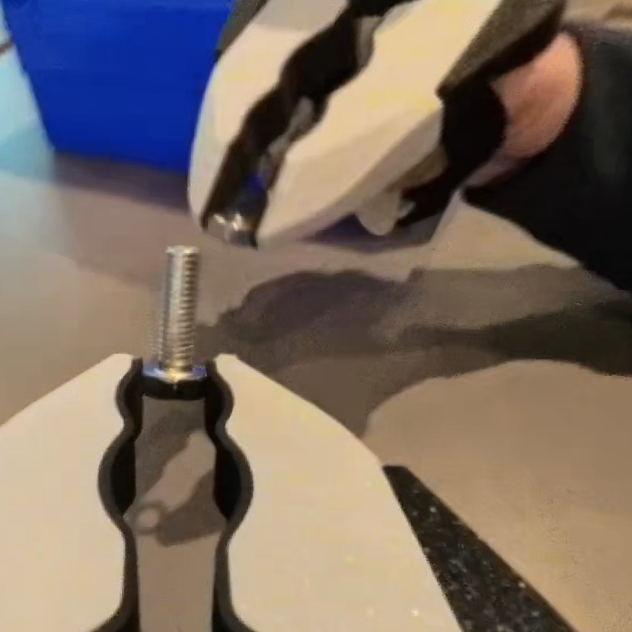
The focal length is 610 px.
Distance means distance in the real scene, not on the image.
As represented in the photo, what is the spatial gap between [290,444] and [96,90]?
366 mm

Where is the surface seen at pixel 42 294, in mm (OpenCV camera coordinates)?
(-147, -12, 309)

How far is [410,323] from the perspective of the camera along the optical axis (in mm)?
314

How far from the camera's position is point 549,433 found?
26.6cm

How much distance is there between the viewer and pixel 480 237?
1.241 ft

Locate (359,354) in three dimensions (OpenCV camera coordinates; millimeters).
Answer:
(16, 20, 293)

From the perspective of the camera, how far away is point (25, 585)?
6.5 cm

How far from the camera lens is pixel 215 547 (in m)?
0.205

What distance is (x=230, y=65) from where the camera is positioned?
192 mm

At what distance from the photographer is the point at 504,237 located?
0.380 metres

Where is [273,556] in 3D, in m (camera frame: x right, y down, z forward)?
(-0.006, 0.031, 0.077)

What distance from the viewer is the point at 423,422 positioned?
263 mm

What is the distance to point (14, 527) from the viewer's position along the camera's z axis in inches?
2.87
